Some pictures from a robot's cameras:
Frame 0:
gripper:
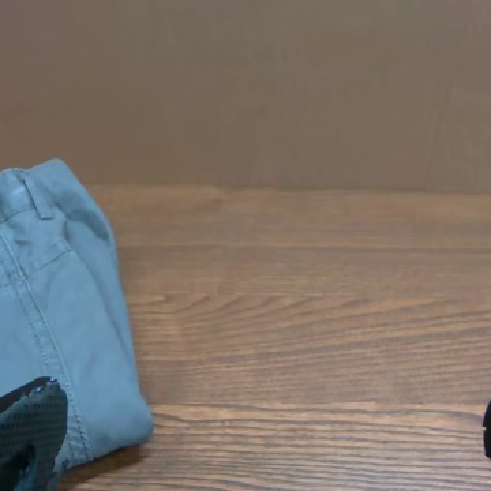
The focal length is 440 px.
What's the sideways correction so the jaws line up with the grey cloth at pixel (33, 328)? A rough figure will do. Left: 15 centimetres
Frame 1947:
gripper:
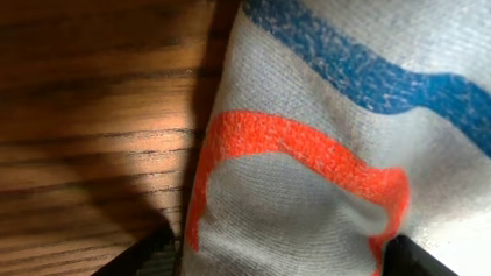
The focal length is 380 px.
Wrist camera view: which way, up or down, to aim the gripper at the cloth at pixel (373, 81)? Up
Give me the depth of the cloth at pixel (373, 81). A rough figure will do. 7 centimetres
